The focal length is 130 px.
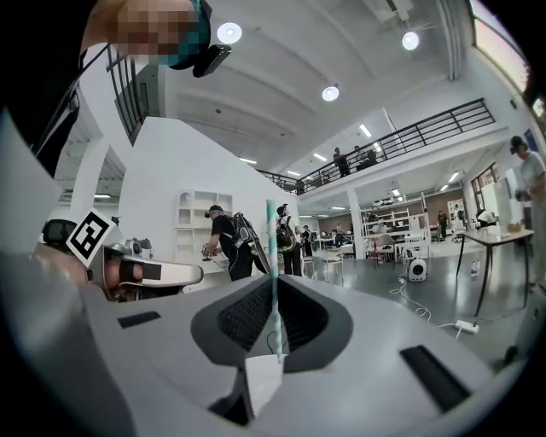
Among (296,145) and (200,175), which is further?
(296,145)

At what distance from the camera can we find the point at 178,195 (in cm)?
203.8

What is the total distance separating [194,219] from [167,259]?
860 millimetres

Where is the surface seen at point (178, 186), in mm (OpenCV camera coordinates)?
(-1868, -568, 2150)

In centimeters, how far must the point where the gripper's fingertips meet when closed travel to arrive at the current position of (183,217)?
257.7

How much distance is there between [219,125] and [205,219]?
19.119 feet

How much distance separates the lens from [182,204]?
6.837 ft

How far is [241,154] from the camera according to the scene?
816.5 cm

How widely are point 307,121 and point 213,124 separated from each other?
475.2cm

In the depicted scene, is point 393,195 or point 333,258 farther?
point 393,195

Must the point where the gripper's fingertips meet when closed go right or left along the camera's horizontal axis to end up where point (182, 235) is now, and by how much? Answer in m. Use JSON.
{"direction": "left", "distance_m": 1.638}

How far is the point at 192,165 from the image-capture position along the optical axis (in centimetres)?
237.9

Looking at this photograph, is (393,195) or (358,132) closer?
(393,195)

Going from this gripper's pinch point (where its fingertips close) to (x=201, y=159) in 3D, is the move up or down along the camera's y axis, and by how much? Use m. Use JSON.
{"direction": "up", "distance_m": 1.310}

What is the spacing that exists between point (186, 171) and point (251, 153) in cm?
665.4

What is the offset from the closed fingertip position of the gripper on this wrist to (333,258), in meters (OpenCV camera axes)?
(1.420, 0.960, 2.719)

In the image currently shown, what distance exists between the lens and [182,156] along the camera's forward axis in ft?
7.494

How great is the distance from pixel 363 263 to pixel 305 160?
7.048 metres

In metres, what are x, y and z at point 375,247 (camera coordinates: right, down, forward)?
(2.769, 0.862, 2.949)

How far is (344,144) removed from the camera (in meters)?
6.178

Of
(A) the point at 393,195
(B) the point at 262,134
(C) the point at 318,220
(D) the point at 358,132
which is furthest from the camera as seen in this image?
(C) the point at 318,220

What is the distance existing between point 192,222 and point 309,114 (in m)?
6.681

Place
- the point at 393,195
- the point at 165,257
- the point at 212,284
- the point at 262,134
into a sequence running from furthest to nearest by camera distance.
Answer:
the point at 262,134 → the point at 393,195 → the point at 212,284 → the point at 165,257

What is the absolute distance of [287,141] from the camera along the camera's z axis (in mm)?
7114

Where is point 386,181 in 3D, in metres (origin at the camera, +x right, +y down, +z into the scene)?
(3.681, -1.122, 3.366)

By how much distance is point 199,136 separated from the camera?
2.568 meters

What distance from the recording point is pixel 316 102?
4.463 metres
